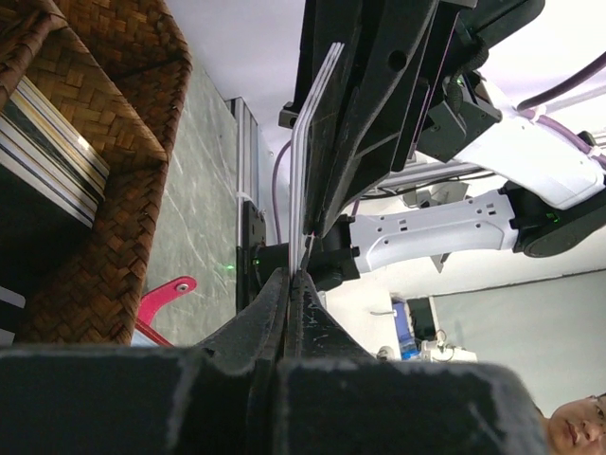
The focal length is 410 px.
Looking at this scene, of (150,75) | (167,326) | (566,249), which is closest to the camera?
(150,75)

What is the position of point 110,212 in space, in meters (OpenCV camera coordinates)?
(-0.112, -0.008, 0.238)

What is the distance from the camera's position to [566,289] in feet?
8.771

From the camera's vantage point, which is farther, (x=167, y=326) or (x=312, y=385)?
(x=167, y=326)

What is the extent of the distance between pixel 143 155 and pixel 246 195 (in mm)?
367

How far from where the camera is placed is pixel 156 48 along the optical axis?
0.304 m

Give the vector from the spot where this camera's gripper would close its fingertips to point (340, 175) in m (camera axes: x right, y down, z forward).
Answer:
(0.018, -0.039, 0.018)

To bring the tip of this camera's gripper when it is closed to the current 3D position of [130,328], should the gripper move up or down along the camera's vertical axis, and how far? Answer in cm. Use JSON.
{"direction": "down", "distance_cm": 2.8}

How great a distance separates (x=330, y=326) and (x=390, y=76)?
12.4cm

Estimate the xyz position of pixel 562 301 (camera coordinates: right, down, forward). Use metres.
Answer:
(1.725, 0.493, 2.652)

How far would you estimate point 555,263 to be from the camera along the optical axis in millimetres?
2480

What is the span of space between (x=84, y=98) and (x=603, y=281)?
10.593 feet

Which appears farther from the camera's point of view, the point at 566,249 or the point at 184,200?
the point at 566,249

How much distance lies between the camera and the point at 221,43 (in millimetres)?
577

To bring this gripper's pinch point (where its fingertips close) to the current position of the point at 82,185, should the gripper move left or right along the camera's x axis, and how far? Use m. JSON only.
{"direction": "left", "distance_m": 0.118}

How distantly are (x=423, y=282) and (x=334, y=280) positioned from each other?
2217 millimetres

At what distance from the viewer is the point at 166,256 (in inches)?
14.70

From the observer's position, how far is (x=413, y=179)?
89.1 cm

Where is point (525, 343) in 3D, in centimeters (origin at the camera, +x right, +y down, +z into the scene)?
(144.9, 75.7, 261.3)

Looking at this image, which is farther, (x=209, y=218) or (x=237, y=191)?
(x=237, y=191)

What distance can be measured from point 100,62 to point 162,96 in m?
0.067

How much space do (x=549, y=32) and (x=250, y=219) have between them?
574mm

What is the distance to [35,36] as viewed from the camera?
16.6cm

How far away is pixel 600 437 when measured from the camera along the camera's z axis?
91.6cm

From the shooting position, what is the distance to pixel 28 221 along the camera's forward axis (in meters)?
0.198

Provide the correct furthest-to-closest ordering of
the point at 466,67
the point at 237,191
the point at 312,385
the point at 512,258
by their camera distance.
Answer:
the point at 512,258
the point at 237,191
the point at 466,67
the point at 312,385

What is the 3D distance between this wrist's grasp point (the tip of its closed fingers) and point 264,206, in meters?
0.541
